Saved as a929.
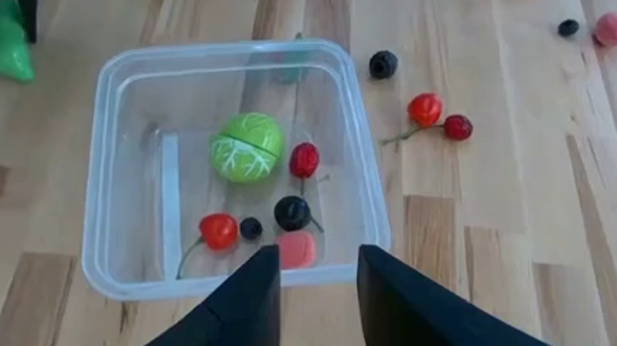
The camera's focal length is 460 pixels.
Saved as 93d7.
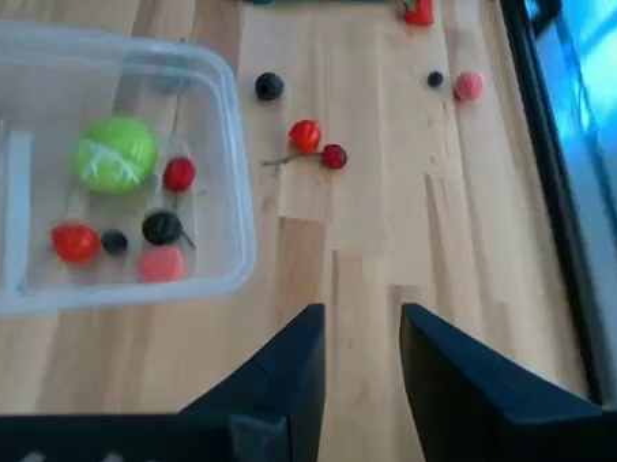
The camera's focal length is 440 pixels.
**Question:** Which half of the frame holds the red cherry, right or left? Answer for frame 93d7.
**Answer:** left

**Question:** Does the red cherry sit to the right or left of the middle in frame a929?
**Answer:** right

